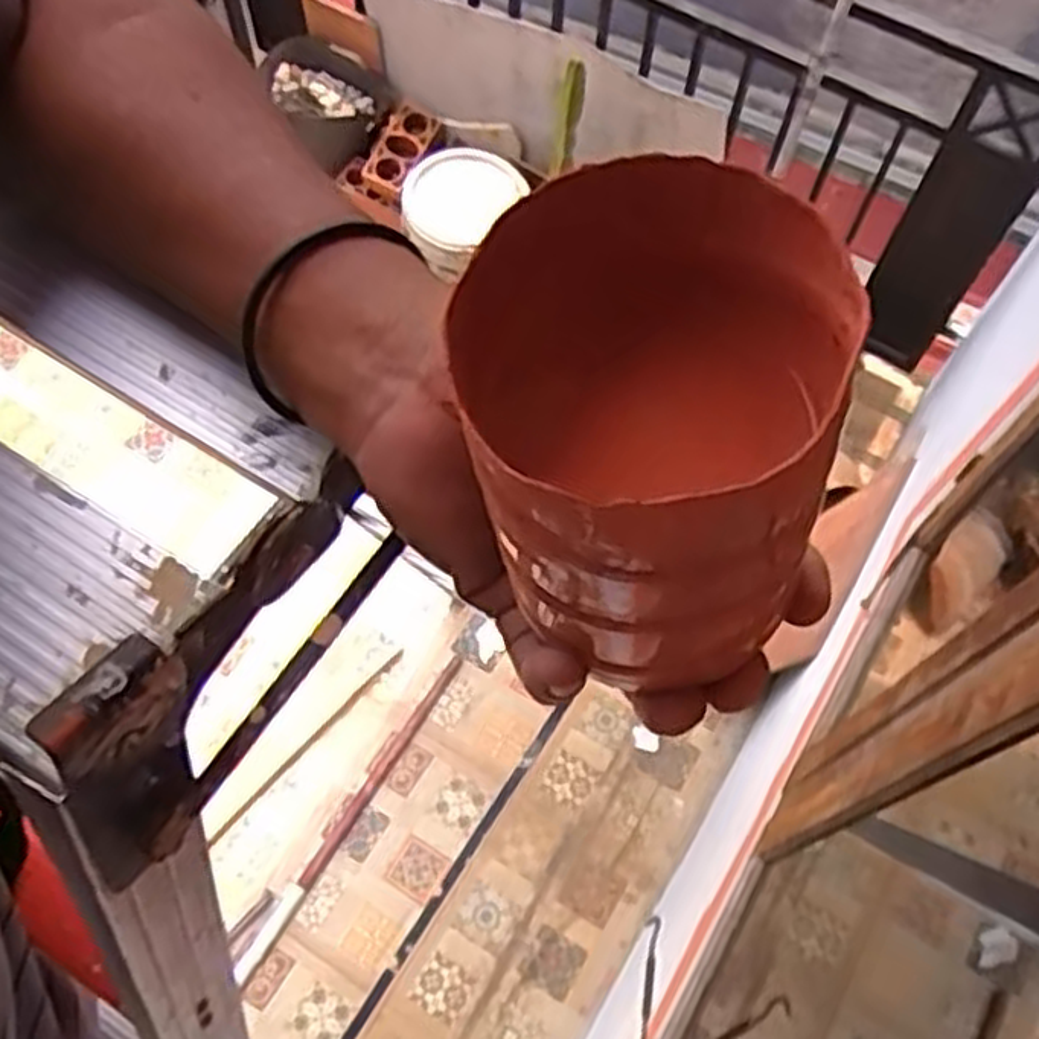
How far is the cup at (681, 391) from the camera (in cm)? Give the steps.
Edges: (654, 153), (654, 692)
True size ≈ 13.1 cm
Size in pixels = 692 - 153 = 539 px
Focal length ≈ 1030 px
Depth = focal length · true size / size in pixels = 1030 · 13.1 / 539 = 25.0 cm
